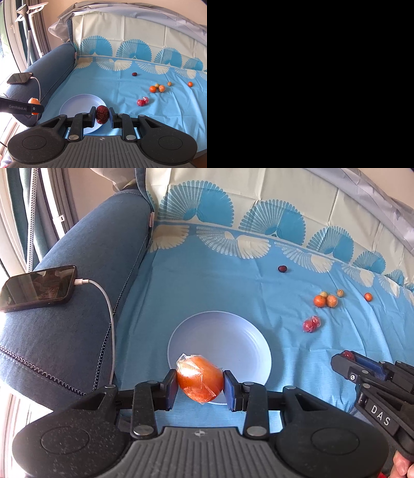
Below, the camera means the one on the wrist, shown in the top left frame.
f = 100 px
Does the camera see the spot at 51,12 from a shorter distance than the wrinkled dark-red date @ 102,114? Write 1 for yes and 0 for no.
0

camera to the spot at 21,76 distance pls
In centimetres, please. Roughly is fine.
About 34 centimetres from the camera.

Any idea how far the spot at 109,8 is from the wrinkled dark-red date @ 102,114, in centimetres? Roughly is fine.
~69 centimetres

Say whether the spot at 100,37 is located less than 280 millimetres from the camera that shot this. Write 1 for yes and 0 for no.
0

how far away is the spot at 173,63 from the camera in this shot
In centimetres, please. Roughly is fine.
I'd estimate 62 centimetres.

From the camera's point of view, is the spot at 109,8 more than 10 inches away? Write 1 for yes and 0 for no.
1

